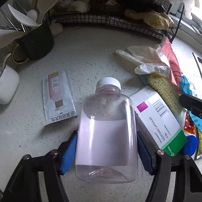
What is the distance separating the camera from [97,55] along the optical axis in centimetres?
20.7

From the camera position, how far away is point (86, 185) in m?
0.122

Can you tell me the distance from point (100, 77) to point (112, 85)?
0.065 meters

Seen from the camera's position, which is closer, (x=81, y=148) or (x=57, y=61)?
(x=81, y=148)

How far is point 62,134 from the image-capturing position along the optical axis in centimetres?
15.1

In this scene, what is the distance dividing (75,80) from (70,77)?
13mm

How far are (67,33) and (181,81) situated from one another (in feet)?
1.033

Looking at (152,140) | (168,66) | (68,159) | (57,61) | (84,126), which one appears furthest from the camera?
(57,61)

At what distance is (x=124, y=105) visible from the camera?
10.8 cm

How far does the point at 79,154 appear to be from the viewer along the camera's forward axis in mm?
87

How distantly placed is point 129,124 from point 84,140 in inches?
1.90

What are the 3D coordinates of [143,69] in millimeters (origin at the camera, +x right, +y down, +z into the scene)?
(73, -55, 157)

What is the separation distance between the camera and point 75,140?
98 mm

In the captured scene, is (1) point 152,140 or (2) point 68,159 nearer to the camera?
(2) point 68,159

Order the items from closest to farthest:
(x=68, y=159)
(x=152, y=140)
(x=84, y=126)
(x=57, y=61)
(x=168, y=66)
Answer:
1. (x=68, y=159)
2. (x=84, y=126)
3. (x=152, y=140)
4. (x=168, y=66)
5. (x=57, y=61)

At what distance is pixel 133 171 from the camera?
0.074 m

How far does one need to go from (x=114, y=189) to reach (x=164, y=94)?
0.184m

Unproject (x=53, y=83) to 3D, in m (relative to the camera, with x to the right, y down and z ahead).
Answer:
(-0.094, -0.035, 0.183)

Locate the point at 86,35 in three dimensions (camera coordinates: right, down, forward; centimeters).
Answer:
(-4.2, -18.1, 23.6)

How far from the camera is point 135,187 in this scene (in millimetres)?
119

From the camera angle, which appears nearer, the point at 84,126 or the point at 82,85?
the point at 84,126

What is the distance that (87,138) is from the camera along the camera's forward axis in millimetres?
94

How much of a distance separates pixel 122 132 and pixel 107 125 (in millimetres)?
16
